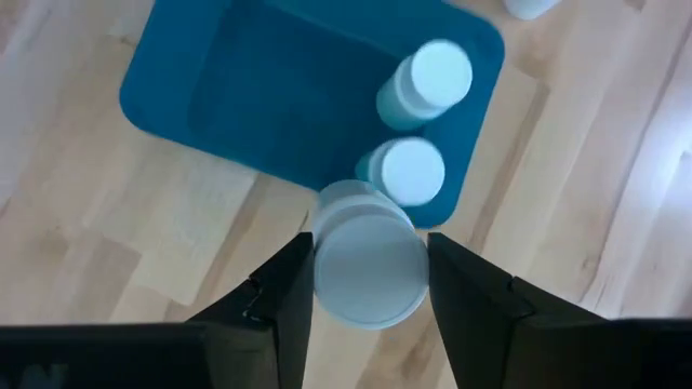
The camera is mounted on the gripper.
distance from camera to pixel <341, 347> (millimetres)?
256 mm
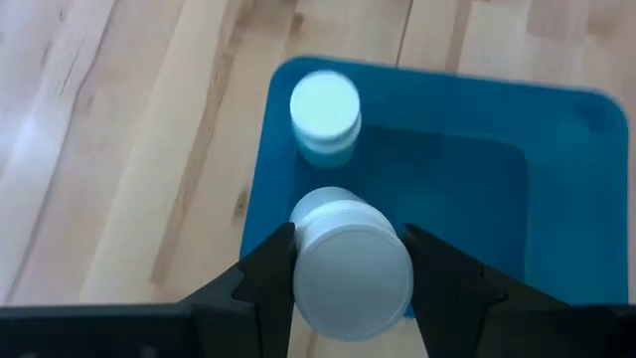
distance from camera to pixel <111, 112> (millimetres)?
240 mm
